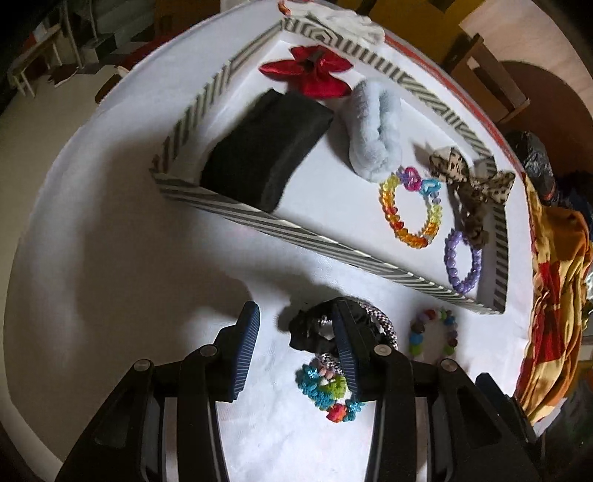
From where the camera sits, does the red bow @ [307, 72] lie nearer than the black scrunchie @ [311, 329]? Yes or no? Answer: no
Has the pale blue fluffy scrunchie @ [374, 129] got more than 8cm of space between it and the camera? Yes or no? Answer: yes
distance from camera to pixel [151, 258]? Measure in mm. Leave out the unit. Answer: 117
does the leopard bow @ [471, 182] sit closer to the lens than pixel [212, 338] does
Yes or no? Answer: no
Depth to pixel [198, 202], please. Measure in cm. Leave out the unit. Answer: 11.8
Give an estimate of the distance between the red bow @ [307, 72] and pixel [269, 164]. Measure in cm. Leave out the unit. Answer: 11.1
